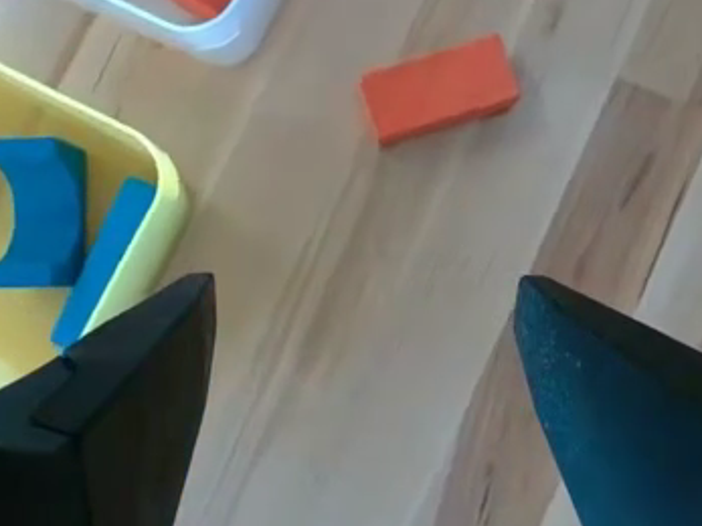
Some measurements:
How big is the red-orange block at (446, 88) along its longest side? Answer: 60 mm.
Quick check: width of the red-orange block at (446, 88)? Answer: 30 mm.
